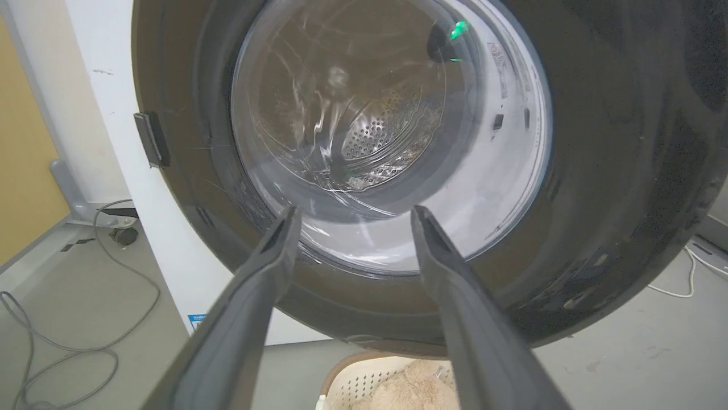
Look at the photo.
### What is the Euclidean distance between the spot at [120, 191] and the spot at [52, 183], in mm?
About 169 millimeters.

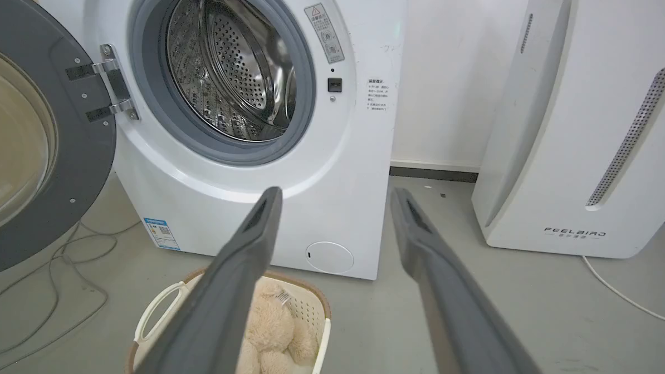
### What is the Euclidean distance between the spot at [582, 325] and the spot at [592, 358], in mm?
About 71 millimeters.

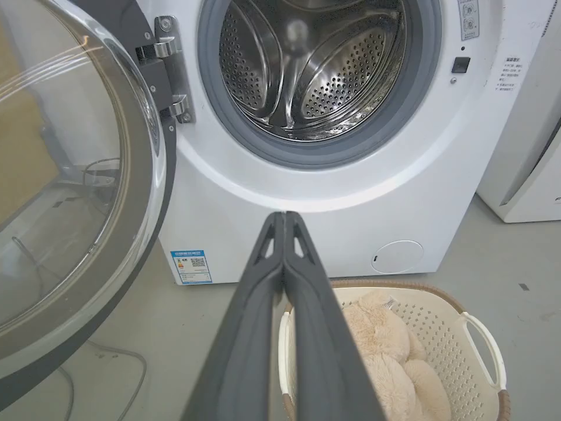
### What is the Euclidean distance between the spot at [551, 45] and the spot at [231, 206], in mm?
About 810 millimeters.

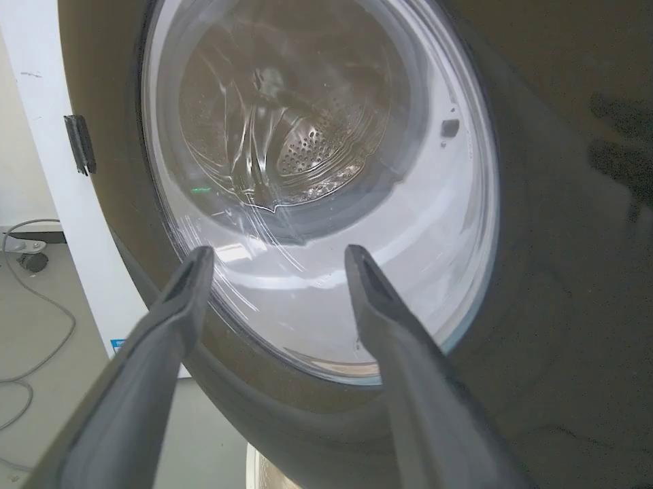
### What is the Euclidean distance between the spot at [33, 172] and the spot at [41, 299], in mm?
About 358 millimeters.

